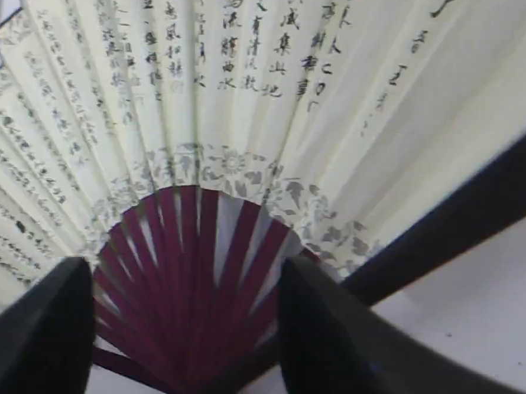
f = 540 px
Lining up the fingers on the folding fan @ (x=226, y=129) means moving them 1.9cm right and 0.5cm up.
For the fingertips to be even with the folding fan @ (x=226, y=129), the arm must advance 12.3cm.
